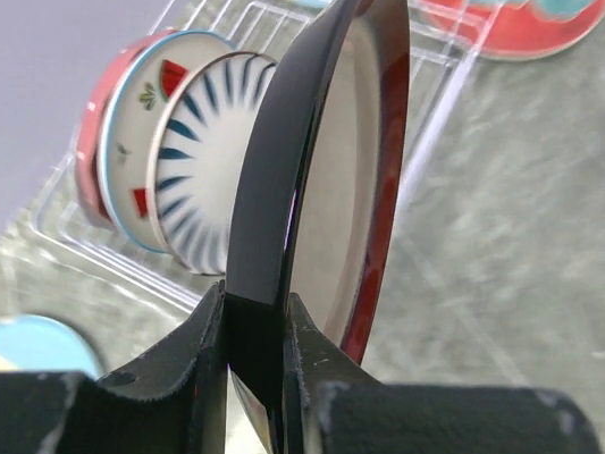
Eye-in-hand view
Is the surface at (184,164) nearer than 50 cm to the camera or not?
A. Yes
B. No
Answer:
A. Yes
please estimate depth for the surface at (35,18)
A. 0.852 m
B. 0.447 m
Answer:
B. 0.447 m
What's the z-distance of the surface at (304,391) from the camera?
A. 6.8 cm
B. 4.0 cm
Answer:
A. 6.8 cm
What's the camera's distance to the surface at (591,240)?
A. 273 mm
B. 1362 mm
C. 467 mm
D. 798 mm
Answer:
C. 467 mm
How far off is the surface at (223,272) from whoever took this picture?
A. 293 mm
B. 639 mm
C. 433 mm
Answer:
C. 433 mm
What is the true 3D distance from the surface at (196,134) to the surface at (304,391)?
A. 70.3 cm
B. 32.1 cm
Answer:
B. 32.1 cm
